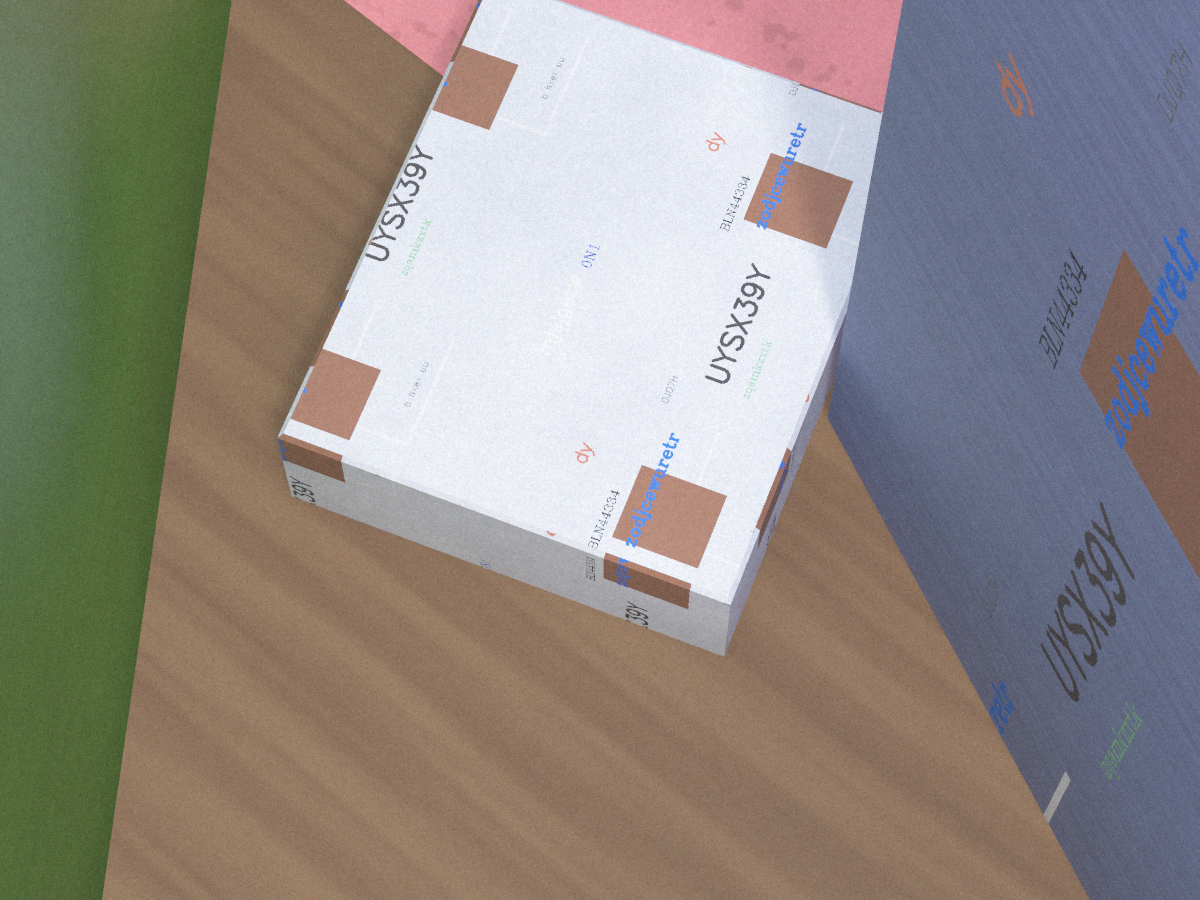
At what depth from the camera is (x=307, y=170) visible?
1.796 ft

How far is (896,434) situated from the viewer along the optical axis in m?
0.492

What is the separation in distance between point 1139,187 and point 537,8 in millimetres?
196

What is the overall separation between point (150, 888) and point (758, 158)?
15.1 centimetres

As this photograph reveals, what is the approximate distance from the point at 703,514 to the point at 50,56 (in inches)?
5.28

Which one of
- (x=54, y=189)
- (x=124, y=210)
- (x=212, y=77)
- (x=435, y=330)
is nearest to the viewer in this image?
(x=54, y=189)

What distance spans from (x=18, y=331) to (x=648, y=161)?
14.1 centimetres

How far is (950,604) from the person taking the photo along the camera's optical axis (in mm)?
505

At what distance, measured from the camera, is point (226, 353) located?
53.5 centimetres

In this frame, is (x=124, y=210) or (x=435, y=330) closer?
(x=124, y=210)

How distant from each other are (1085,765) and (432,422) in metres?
0.114

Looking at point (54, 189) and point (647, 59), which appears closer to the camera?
point (54, 189)

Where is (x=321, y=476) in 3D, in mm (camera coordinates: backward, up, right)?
(-510, -4, -44)

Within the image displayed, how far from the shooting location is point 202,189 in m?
0.544

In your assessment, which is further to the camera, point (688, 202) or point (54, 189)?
point (688, 202)

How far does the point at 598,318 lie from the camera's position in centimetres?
50.7

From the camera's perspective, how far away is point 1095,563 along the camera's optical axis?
0.423 metres

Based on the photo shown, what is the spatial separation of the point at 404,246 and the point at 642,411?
0.155 feet

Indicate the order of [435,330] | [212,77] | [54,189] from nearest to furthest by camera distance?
[54,189] < [435,330] < [212,77]

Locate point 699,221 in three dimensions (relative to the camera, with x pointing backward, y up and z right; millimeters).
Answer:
(-514, 37, 16)

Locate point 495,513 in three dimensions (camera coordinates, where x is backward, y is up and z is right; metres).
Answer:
(-0.496, -0.010, -0.016)

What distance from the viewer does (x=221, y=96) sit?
55.3cm

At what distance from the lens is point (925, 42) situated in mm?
399
